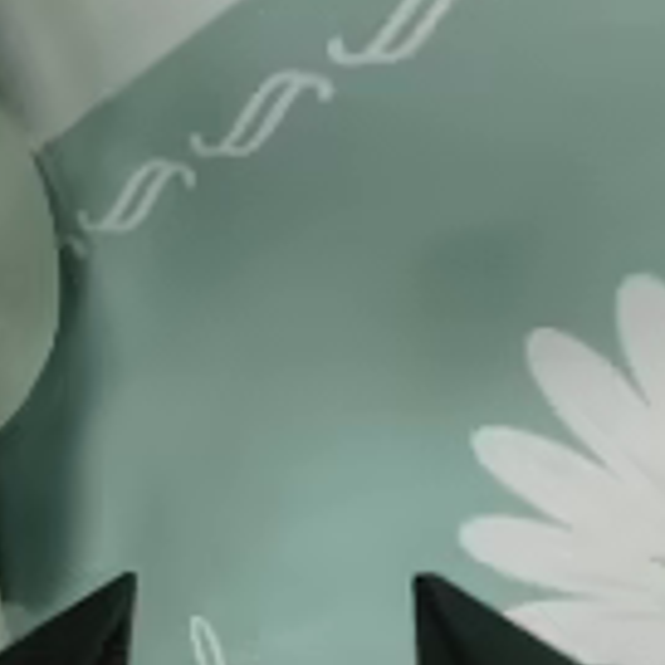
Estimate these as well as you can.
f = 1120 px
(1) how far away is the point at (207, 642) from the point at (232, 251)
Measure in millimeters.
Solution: The distance is about 98 millimeters.
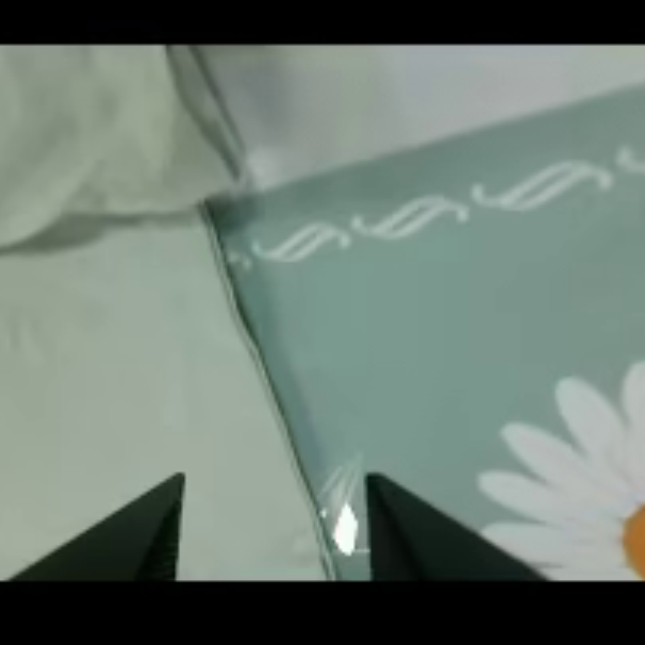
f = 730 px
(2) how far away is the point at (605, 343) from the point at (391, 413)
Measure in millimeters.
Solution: The distance is about 67 millimeters.
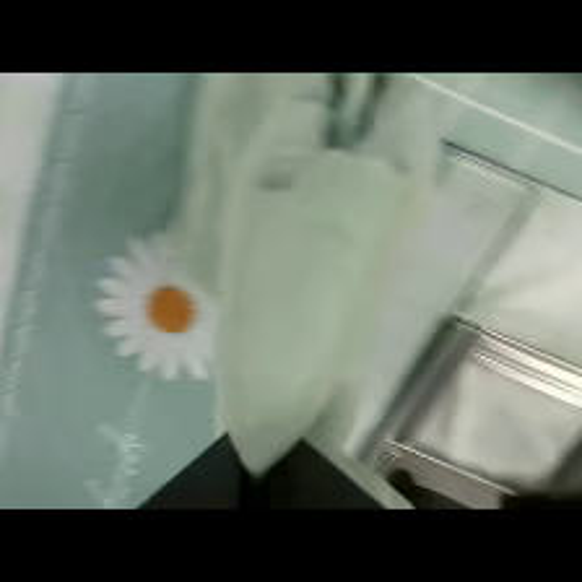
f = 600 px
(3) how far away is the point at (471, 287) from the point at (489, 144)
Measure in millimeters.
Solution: The distance is about 97 millimeters.
